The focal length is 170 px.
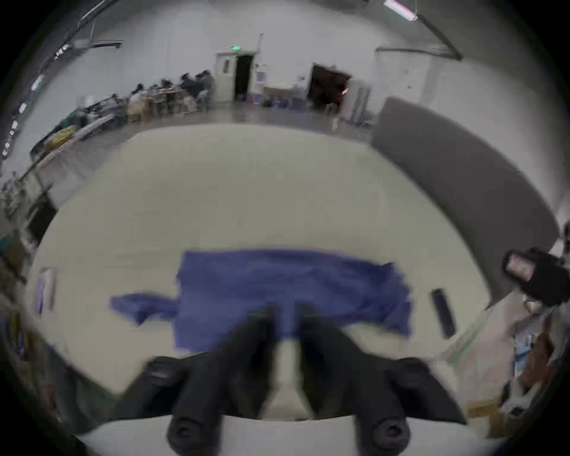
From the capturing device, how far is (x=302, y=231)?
1.318 ft

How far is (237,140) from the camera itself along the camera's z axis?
2.491 ft

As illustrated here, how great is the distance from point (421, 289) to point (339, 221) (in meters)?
0.296

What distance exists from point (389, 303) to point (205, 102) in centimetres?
518.8

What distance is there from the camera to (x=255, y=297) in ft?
0.930

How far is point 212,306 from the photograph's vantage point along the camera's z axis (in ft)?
0.840

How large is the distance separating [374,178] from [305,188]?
382 millimetres

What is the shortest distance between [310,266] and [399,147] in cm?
140.9

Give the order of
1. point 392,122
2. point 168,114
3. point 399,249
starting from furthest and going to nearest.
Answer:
point 168,114
point 392,122
point 399,249

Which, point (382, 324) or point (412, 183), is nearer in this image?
point (382, 324)

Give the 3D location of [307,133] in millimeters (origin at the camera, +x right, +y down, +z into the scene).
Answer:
(142, -616, 979)

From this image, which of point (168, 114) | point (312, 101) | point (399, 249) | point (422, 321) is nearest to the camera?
point (422, 321)

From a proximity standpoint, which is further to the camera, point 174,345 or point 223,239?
point 223,239

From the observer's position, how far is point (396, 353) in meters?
0.224

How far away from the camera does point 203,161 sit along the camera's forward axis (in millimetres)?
575

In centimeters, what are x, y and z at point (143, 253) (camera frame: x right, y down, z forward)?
(-32.4, 5.8, 29.4)

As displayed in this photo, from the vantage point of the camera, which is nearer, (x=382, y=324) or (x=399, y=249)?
(x=382, y=324)

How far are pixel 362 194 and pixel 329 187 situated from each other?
0.428ft

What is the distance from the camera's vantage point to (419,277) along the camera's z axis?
35.0cm

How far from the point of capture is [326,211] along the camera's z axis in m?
0.463

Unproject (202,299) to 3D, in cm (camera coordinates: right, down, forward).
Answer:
(-14.6, 12.6, 25.9)

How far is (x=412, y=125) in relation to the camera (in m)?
0.914

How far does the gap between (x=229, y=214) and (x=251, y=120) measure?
3351 mm
